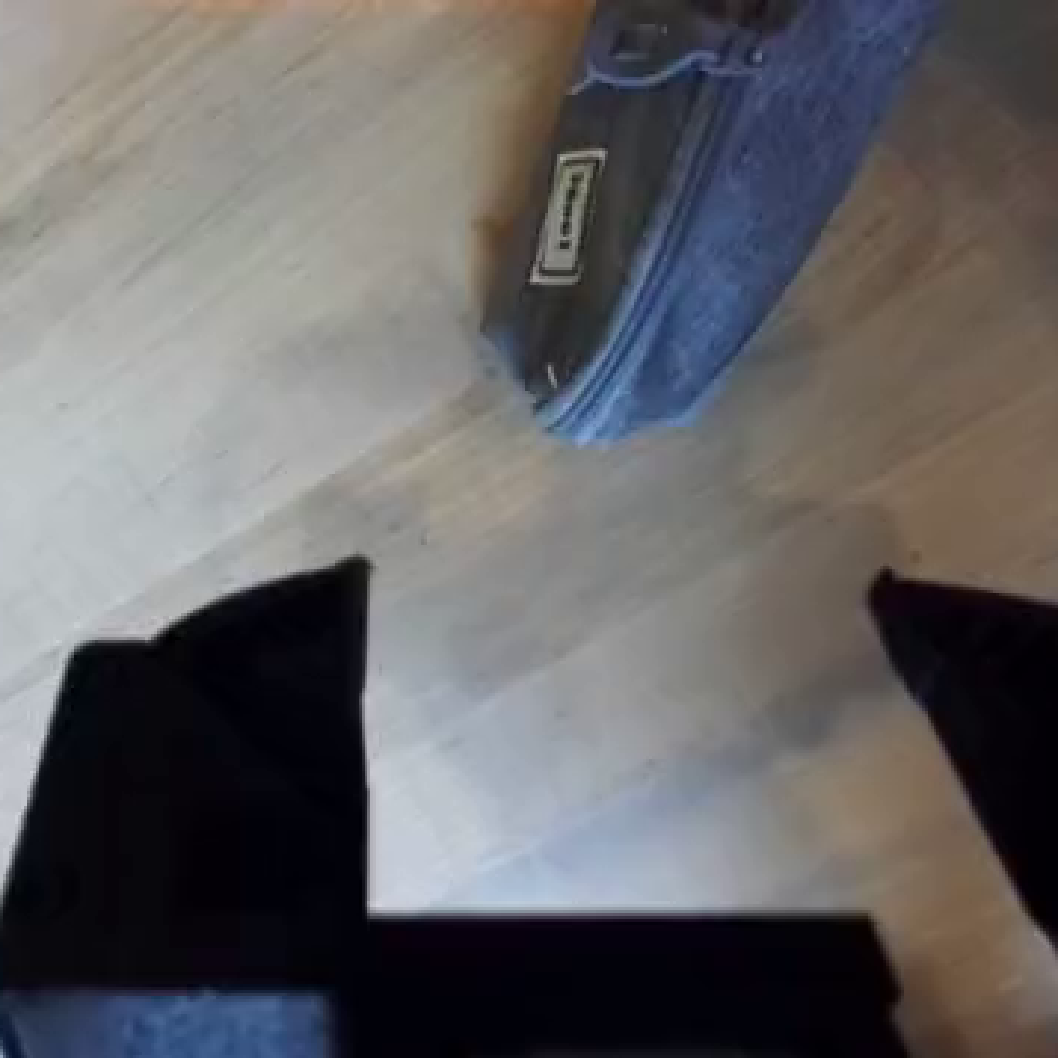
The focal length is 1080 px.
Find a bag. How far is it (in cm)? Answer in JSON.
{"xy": [727, 99], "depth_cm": 26.5}
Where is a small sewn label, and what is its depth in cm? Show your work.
Position in the image: (576, 164)
Opposite edges: (553, 281), (582, 151)
Span in pixels = √((582 − 553)² + (281 − 151)²) = 133 px
Physical span ≈ 3.7 cm
Distance from the camera = focal length × physical span / span in pixels = 1080 × 3.7 / 133 = 30.0 cm
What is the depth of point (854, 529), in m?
0.347
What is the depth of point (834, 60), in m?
0.277
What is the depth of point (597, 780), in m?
0.364
